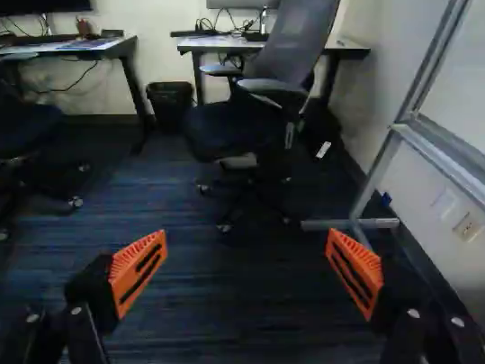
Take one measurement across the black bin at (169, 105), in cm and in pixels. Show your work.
True size: about 43.4 cm
Opposite edges: (169, 82), (169, 132)
Size in pixels = 132 - 82 = 50 px
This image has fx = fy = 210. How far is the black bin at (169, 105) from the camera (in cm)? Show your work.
Depth = focal length * true size / size in pixels = 210 * 43.4 / 50 = 182.3 cm
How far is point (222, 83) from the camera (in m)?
1.97
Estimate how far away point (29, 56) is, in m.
1.13
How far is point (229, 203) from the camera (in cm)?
136.2
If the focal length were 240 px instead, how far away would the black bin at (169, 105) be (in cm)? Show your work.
Depth = focal length * true size / size in pixels = 240 * 43.4 / 50 = 208.3 cm
